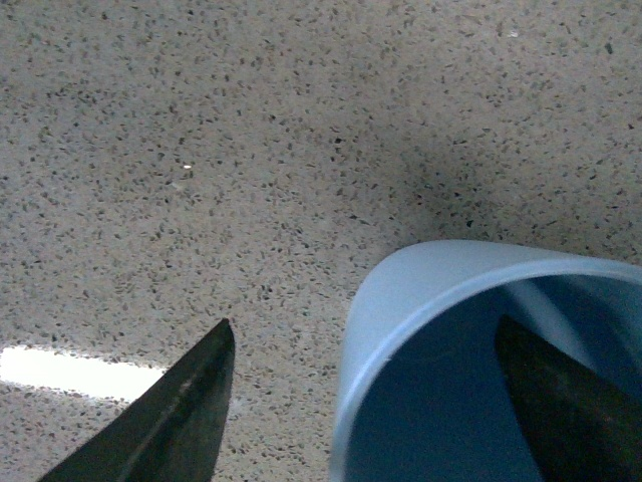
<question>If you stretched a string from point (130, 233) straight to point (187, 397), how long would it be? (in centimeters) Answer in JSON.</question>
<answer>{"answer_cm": 11.5}</answer>
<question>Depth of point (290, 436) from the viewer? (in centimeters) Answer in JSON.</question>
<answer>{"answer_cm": 18.0}</answer>
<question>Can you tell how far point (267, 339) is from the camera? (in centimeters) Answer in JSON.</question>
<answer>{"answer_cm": 17.4}</answer>
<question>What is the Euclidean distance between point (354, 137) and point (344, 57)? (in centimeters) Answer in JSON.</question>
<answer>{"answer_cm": 3.2}</answer>
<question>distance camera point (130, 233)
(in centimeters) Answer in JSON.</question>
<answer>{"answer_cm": 16.9}</answer>
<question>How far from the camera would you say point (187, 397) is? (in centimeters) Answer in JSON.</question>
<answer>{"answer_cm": 7.4}</answer>
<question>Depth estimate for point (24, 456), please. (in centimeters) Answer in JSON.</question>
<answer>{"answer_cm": 18.1}</answer>
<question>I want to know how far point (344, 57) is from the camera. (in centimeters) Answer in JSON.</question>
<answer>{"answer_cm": 16.0}</answer>
